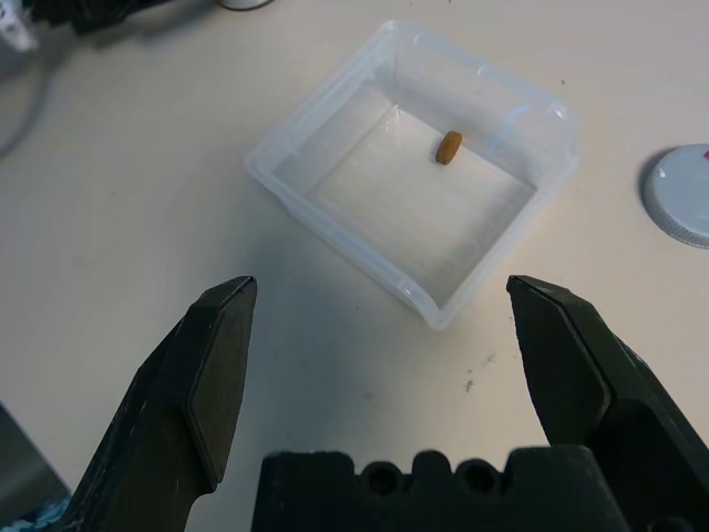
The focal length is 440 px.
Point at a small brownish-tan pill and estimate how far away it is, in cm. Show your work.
Location: (449, 147)
Endpoints: (440, 163), (456, 131)
Apparent size = sqrt((456 - 440)^2 + (163 - 131)^2) = 36 px
True size: about 1.8 cm
Distance = focal length * true size / apparent size = 440 * 1.8 / 36 = 22.0 cm
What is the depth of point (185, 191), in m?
0.253
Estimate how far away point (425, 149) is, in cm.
23.8
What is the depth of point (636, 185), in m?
0.215
